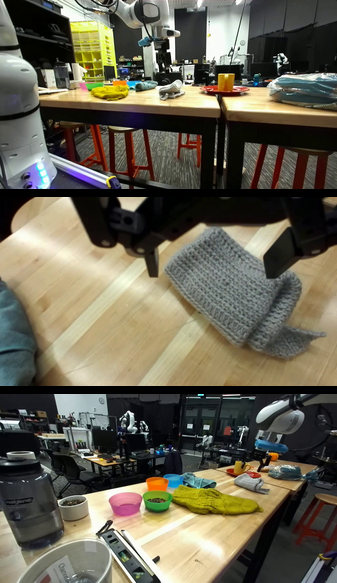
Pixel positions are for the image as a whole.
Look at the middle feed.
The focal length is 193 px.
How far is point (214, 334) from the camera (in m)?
0.23
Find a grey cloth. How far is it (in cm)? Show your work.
Location: (226, 286)
Opposite edges: (194, 241), (305, 349)
Apparent size = sqrt((305 - 194)^2 + (349 - 241)^2) = 155 px
True size ≈ 17.3 cm
Distance from the camera = focal length * true size / apparent size = 193 * 17.3 / 155 = 21.5 cm
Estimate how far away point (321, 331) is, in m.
0.22
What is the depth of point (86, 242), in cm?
28.8
